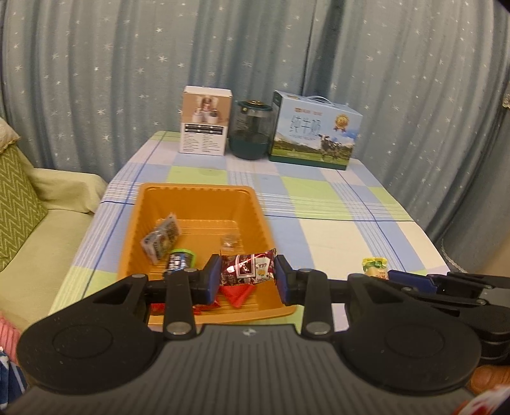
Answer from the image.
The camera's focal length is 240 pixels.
To pick up the dark green jar, how wide is it across (centimetres)? Roughly is fine. Answer in JSON.
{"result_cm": 10}

Which of the dark red snack packet located at <248, 267> and the yellow packet located at <375, 267> is the camera farther from? Answer in JSON.
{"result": "yellow packet"}

Tell me which of the grey packet located at <161, 238> and the white box is more distant from the lens. Answer in JSON.
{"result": "white box"}

What is the distance between the camera and the orange tray (centimetres)? Roughly is fine. Answer in JSON.
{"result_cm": 44}

